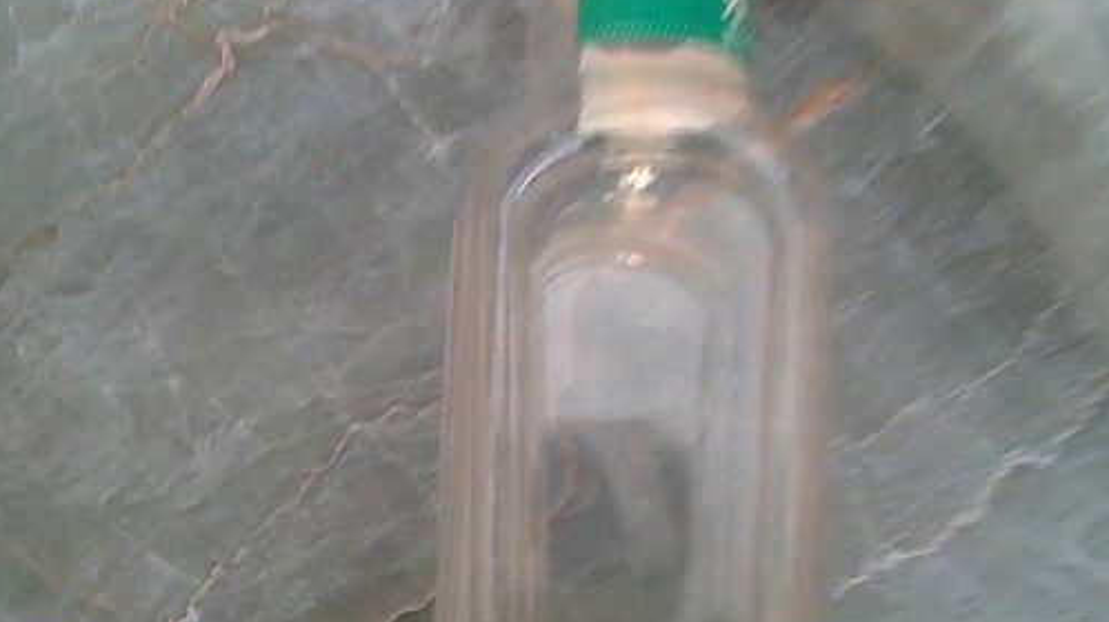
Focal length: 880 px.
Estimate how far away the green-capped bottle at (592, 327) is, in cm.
17.9
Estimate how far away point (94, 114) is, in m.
0.19
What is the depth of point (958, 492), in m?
0.17
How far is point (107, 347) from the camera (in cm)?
18.2
